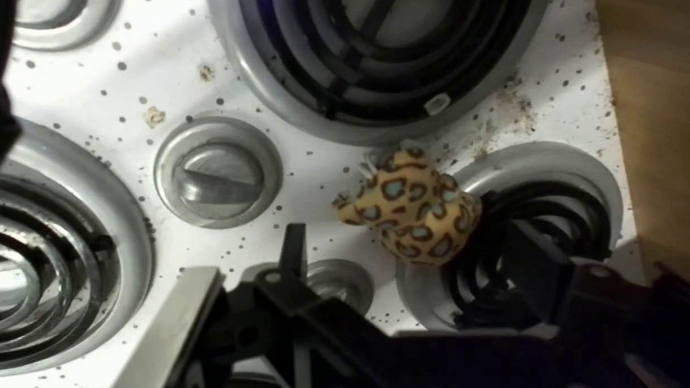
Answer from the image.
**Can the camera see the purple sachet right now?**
No.

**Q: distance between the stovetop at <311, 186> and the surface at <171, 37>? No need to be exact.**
85 mm.

